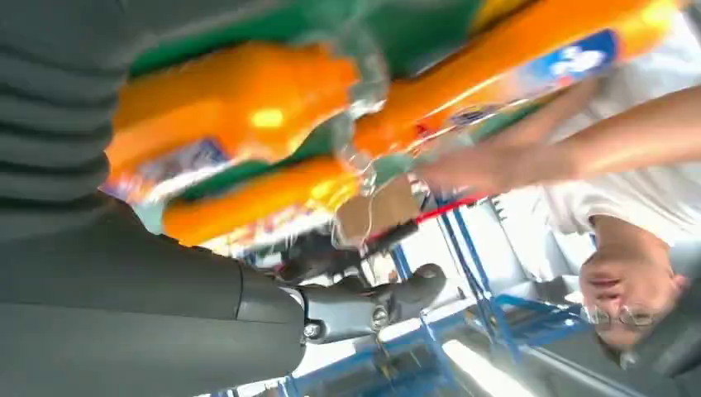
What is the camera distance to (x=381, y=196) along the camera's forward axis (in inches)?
39.42

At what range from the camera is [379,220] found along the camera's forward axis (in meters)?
0.999

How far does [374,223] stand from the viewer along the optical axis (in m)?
0.998

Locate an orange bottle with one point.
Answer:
(231,107)
